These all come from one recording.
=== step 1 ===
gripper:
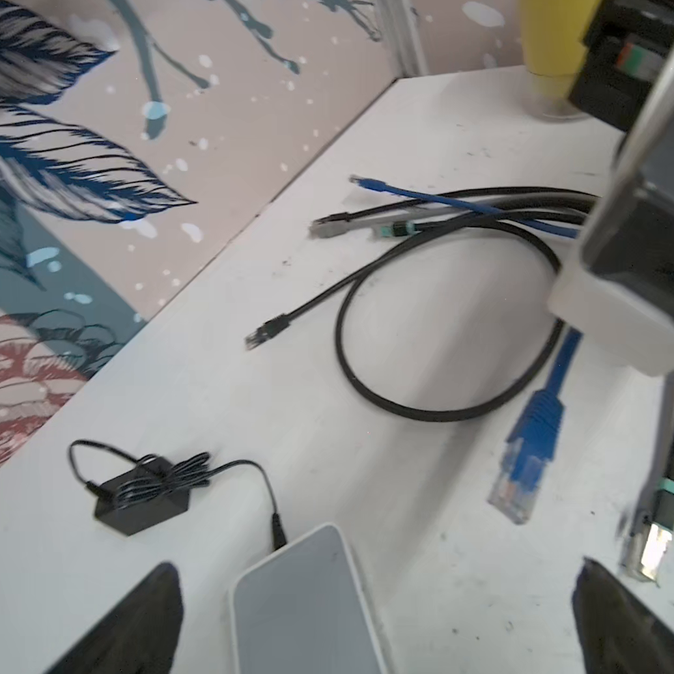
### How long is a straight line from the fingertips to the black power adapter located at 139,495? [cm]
21.6

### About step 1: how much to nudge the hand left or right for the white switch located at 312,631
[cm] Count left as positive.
2.7

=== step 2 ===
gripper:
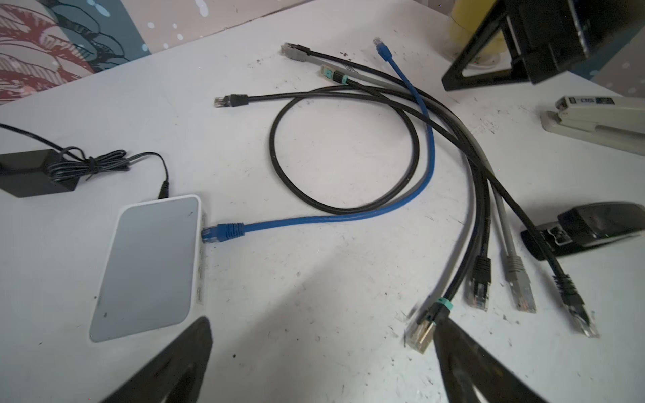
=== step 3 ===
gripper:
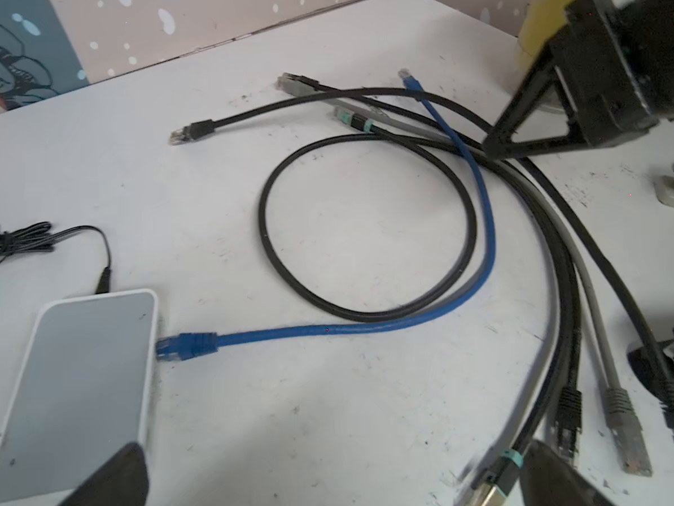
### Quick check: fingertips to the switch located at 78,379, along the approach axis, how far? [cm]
9.4

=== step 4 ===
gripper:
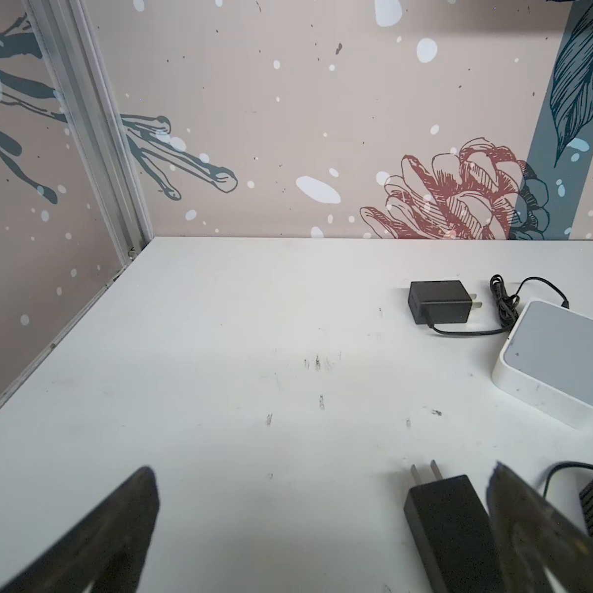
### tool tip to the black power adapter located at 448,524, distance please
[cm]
11.1

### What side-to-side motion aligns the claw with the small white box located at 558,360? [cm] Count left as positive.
-18.2

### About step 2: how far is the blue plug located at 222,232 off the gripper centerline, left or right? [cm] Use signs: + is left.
8.4

